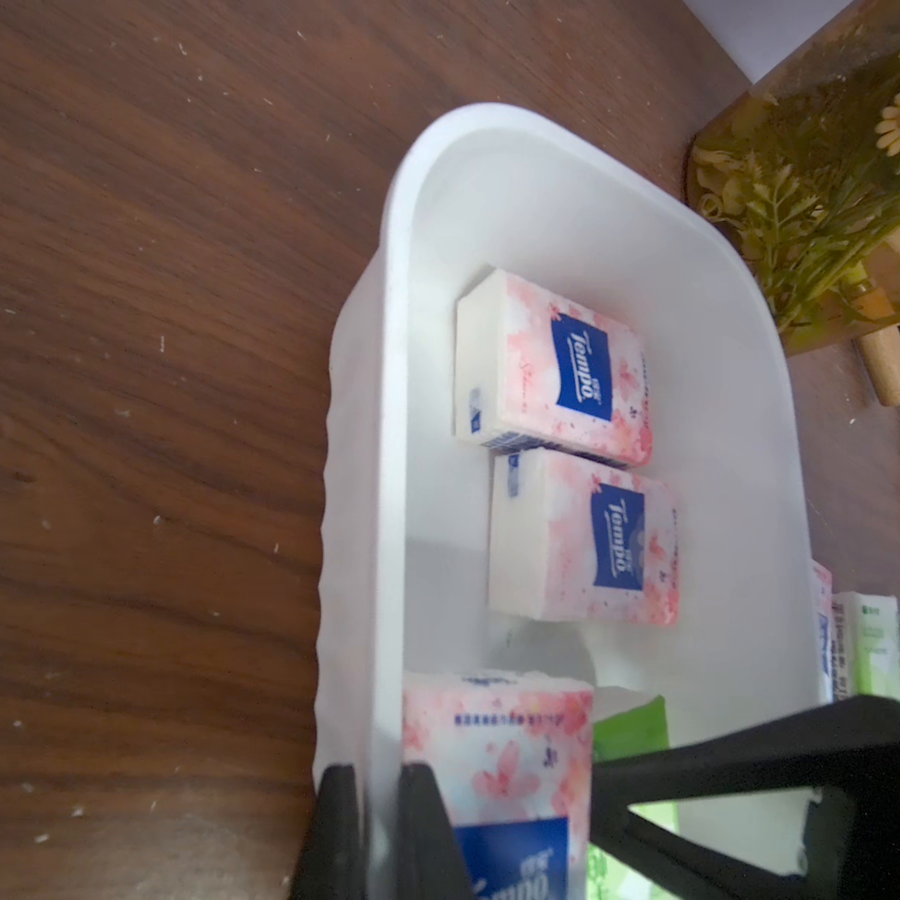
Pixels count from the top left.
whats the distance to the white oblong plastic storage box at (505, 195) from the gripper fingers
(Unit: cm) Return JSON.
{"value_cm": 15.6}
Q: how far are the fingertips from the pink packet at (585, 523)? (Unit: cm) Return JSON.
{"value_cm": 11.0}
